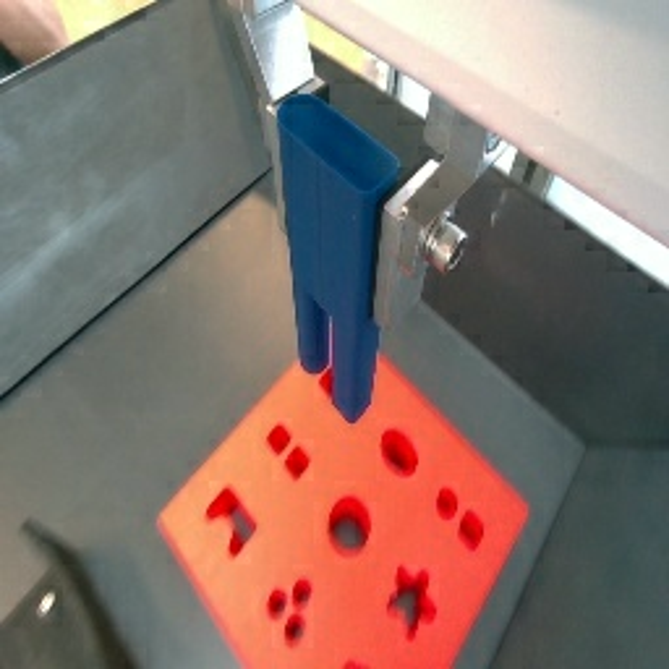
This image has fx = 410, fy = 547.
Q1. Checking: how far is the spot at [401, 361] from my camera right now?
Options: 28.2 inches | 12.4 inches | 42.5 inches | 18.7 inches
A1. 18.7 inches

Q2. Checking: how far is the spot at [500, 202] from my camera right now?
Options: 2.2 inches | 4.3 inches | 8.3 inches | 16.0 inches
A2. 16.0 inches

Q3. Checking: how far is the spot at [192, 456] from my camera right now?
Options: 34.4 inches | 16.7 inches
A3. 16.7 inches

